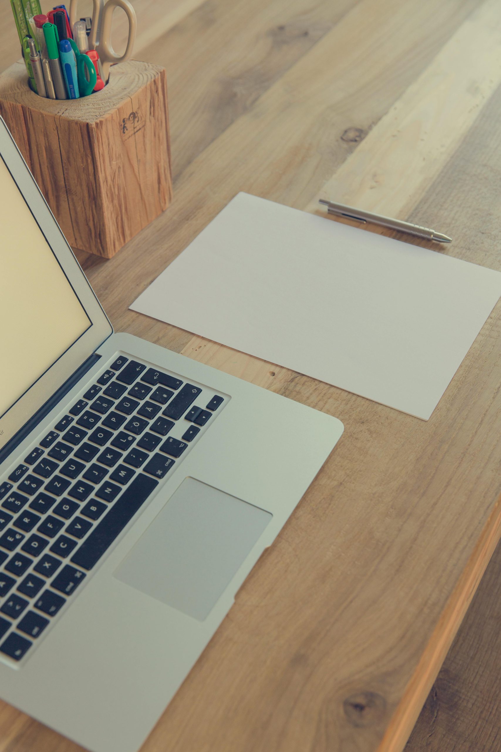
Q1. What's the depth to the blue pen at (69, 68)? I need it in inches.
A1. About 36.3 inches.

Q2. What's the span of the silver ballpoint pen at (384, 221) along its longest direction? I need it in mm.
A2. About 143 millimeters.

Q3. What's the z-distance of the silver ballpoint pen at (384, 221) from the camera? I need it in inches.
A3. About 41.0 inches.

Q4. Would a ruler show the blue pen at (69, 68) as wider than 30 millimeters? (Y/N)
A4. N.

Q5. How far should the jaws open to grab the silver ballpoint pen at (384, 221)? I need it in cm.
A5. About 1.0 centimeters.

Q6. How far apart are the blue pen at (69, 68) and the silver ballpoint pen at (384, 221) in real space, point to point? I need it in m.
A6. About 0.353 meters.

